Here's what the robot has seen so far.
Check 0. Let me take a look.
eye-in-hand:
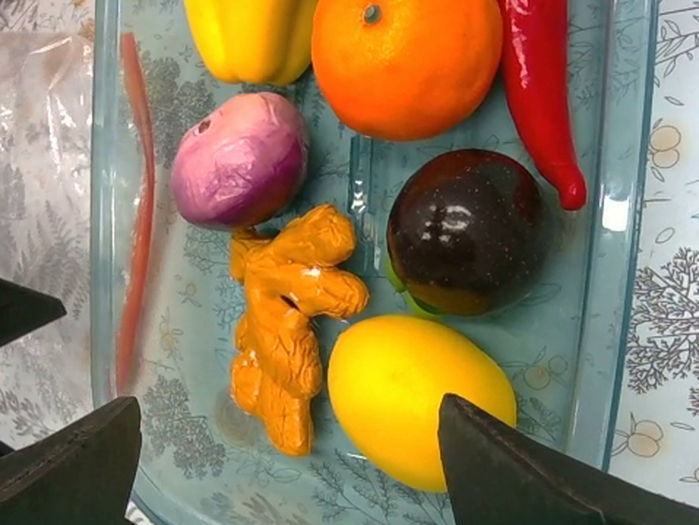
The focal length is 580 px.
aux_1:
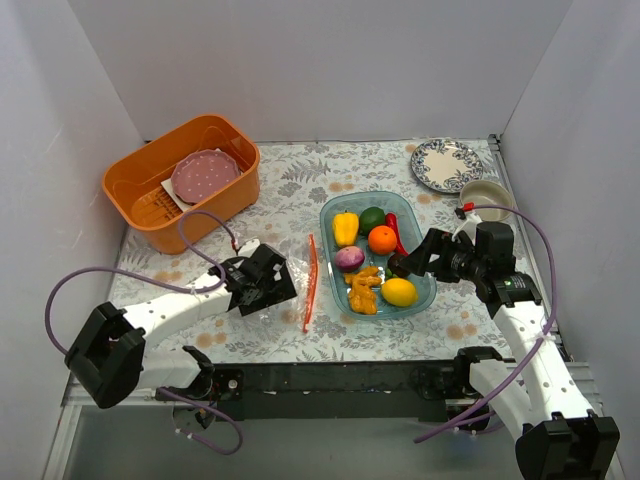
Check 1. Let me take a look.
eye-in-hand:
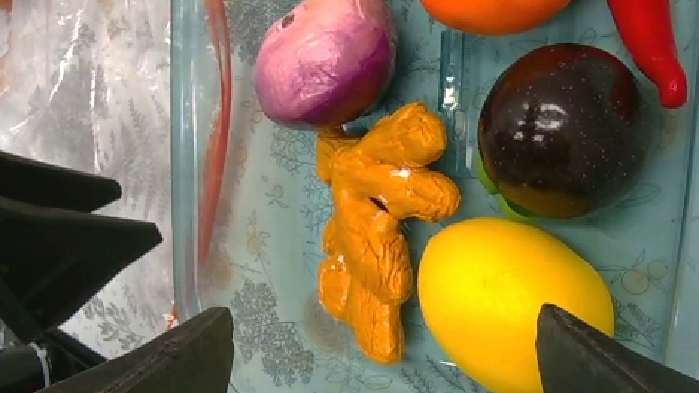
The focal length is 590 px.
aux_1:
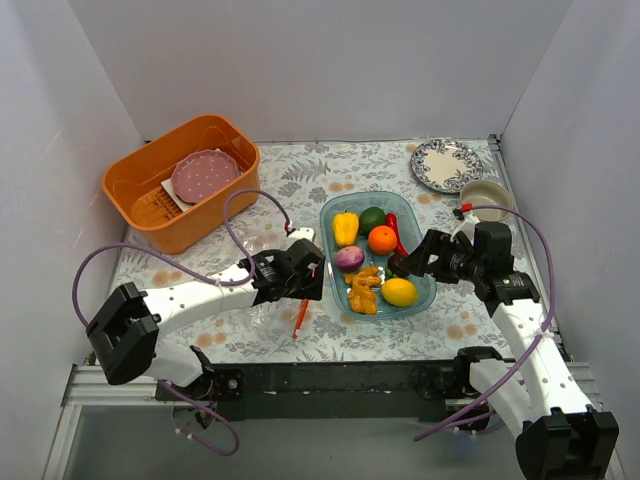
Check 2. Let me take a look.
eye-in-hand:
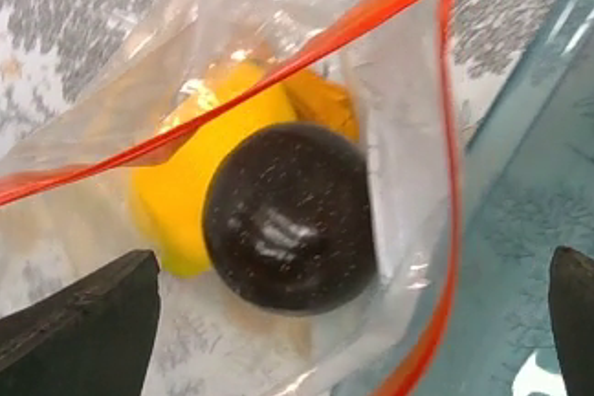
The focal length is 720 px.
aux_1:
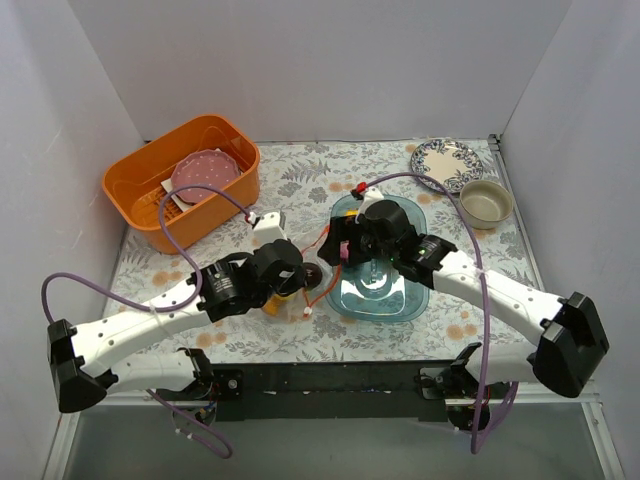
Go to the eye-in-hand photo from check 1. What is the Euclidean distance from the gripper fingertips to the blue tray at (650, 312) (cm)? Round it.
15 cm
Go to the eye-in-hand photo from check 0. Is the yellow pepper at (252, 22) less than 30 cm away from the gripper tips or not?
yes
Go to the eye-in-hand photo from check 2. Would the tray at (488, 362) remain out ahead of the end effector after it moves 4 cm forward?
yes
